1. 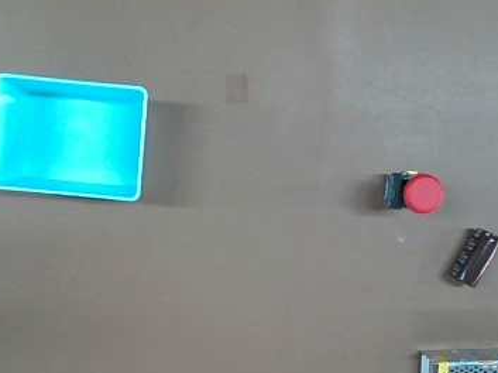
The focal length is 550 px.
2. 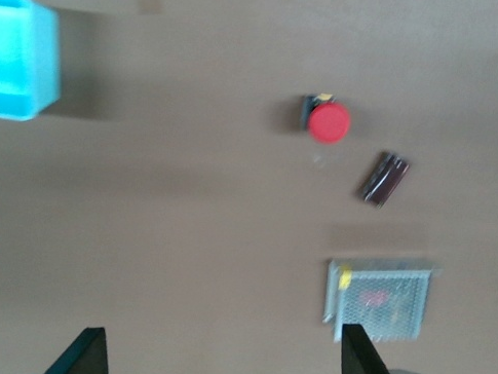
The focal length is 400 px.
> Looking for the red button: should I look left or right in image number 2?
Right
